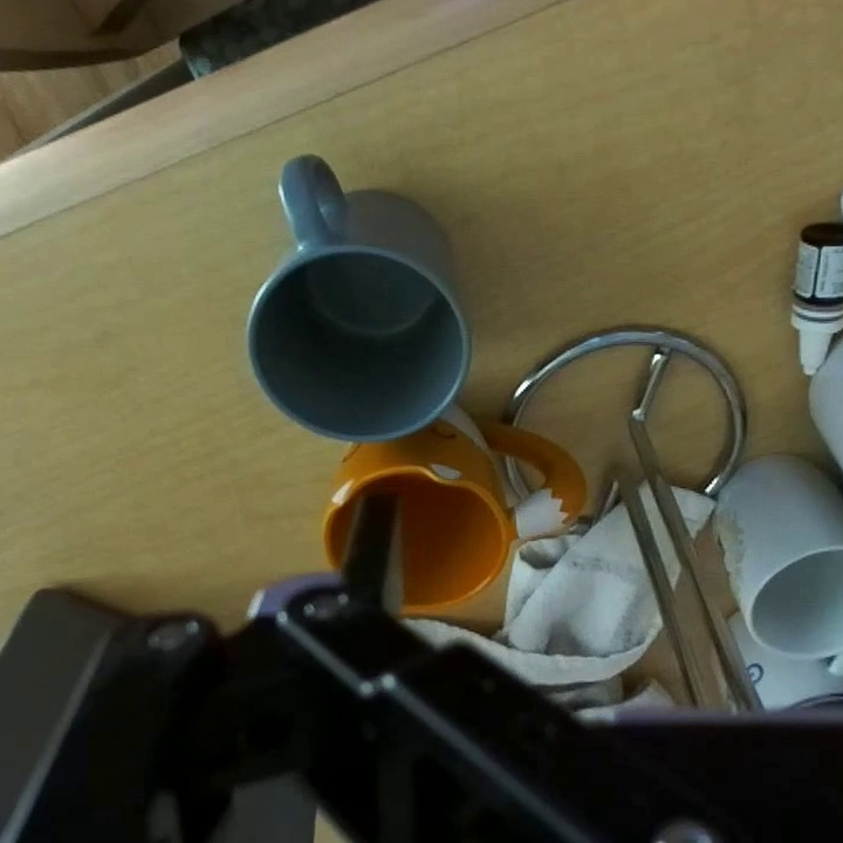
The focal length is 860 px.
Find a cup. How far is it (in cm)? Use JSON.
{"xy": [361, 347], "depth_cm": 42.8}
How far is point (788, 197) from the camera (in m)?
0.41
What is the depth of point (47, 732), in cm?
42.8
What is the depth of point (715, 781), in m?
0.09
